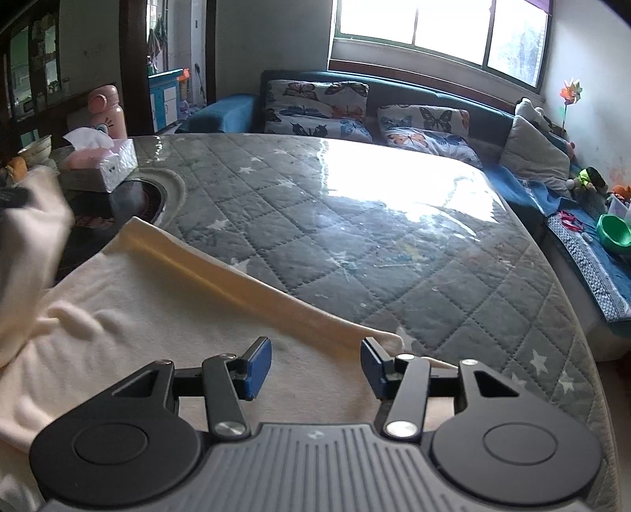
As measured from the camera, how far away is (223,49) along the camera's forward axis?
1466 mm

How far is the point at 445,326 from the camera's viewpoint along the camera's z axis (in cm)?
21.0

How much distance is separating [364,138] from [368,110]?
27.0 centimetres

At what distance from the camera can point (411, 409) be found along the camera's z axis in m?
0.06

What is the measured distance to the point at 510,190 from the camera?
1.27 m

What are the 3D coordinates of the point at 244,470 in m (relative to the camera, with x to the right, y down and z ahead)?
(-0.013, 0.036, 0.044)

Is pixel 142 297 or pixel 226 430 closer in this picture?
pixel 226 430

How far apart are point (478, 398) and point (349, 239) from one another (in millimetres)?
231

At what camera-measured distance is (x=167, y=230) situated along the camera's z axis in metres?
0.28

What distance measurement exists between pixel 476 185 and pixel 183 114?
360.5cm

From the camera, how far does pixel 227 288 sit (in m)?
0.21

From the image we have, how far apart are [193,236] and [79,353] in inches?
6.21

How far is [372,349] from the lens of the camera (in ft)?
0.37

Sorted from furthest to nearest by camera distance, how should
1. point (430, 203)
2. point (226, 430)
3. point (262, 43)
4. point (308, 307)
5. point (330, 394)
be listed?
point (262, 43) > point (430, 203) > point (308, 307) > point (330, 394) > point (226, 430)

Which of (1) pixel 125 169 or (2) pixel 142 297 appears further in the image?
(1) pixel 125 169

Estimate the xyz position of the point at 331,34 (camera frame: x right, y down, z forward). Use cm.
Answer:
(10.4, -152.8, 140.8)

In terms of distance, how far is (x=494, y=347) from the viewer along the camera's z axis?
0.643 ft

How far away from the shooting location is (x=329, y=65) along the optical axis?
1.66m

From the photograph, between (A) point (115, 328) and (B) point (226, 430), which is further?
(A) point (115, 328)

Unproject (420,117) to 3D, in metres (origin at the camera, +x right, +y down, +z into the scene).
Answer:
(0.629, -0.932, 1.489)

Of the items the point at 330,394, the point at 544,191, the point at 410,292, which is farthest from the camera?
the point at 544,191

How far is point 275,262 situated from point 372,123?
5.420 feet

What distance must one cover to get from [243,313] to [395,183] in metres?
0.29
